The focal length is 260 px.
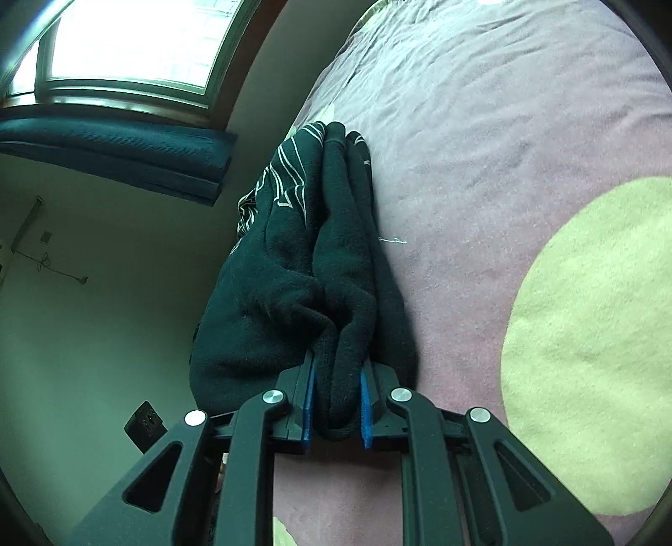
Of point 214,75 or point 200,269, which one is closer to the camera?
point 214,75

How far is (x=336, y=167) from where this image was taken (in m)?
0.160

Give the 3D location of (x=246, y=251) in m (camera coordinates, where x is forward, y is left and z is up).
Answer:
(0.147, 0.054, 0.018)

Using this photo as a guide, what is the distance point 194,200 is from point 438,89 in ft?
2.778

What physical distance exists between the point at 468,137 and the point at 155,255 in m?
1.439

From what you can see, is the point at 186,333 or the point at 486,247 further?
the point at 186,333

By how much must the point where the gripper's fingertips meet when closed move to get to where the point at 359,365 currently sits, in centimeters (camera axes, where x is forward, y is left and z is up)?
(-3.1, -0.8, 0.3)

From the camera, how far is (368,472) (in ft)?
0.356

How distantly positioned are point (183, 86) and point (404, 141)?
992 millimetres

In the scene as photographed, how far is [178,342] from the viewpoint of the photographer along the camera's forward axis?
1.066 metres

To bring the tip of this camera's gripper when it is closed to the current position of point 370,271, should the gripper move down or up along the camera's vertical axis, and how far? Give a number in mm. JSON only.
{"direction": "up", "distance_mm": 41}

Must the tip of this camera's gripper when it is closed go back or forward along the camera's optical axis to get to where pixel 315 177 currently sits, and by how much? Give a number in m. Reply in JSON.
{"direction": "forward", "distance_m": 0.027}

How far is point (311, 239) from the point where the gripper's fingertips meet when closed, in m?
0.063

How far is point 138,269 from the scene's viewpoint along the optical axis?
1039 mm

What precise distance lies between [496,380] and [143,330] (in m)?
1.370

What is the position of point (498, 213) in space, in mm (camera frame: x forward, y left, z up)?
(87, -66, 27)

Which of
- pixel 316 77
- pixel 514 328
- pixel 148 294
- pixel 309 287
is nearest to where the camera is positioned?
pixel 514 328

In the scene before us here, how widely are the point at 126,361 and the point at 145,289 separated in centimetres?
38.4

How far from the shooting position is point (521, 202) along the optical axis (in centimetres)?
7.8

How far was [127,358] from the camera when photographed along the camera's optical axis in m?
0.886

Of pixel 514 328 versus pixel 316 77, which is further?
pixel 316 77

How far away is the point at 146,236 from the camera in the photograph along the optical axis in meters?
1.088

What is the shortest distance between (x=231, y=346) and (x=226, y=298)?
0.108 feet

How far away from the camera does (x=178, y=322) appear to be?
109.7 cm

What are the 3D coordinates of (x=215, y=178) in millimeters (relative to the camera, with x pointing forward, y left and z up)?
(711, 387, 327)

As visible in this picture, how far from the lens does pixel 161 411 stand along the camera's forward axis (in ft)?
2.923

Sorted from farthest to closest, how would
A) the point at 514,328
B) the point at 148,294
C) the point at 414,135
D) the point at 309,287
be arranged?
the point at 148,294, the point at 414,135, the point at 309,287, the point at 514,328
